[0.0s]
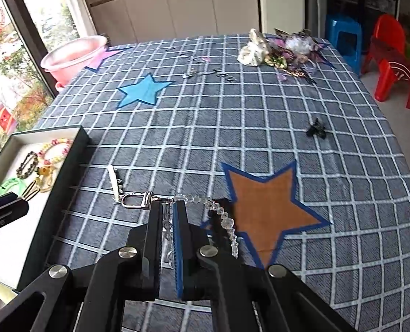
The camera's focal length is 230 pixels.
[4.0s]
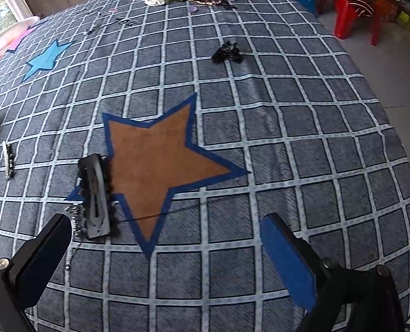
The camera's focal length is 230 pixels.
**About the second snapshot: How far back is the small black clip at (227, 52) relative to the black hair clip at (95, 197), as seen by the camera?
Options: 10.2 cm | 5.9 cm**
5.9 cm

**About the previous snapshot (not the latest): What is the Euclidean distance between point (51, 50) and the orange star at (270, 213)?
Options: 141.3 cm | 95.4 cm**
141.3 cm

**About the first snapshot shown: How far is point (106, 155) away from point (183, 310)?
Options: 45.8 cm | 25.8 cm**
25.8 cm

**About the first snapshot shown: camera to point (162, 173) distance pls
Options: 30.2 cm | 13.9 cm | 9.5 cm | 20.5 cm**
30.2 cm

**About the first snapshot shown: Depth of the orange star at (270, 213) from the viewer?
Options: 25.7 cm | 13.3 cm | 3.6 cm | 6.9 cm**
25.7 cm

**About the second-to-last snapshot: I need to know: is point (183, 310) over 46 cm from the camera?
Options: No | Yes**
No

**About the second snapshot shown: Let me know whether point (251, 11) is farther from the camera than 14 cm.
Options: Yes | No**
Yes

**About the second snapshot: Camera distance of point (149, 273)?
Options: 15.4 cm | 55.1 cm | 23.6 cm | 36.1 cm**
15.4 cm

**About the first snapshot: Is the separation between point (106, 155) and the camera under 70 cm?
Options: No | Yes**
Yes

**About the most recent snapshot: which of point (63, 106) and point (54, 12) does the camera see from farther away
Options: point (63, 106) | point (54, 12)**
point (54, 12)

